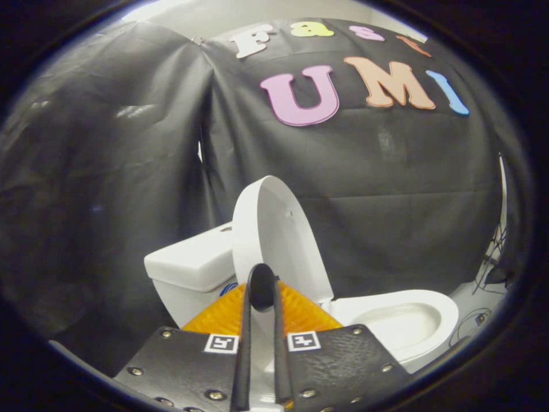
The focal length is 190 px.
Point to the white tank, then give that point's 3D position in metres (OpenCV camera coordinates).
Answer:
[191,266], at (-0.078, 0.066, 0.158)

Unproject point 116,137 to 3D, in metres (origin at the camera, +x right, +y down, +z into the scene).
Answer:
(-0.477, -0.254, 0.385)

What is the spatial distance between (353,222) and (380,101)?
0.544 meters

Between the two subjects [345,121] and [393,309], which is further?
[345,121]

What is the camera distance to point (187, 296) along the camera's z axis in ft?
0.555

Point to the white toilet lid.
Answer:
(274, 229)

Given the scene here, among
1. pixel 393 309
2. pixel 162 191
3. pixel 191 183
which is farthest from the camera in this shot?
pixel 191 183

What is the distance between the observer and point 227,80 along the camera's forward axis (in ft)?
2.289

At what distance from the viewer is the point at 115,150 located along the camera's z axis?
0.387 meters

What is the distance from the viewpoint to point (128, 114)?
15.90 inches

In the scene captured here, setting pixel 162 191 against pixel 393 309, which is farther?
pixel 162 191

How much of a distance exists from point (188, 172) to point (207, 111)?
1.115 feet

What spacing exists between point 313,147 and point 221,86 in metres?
0.558

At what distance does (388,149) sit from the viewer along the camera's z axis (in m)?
0.557

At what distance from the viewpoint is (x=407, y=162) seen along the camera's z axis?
536mm

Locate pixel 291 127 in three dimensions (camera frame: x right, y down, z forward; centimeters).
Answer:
(7.2, -35.2, 67.2)

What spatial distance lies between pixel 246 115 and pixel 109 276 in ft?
2.773

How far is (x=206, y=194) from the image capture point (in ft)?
2.114

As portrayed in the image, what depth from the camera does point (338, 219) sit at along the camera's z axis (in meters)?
0.660
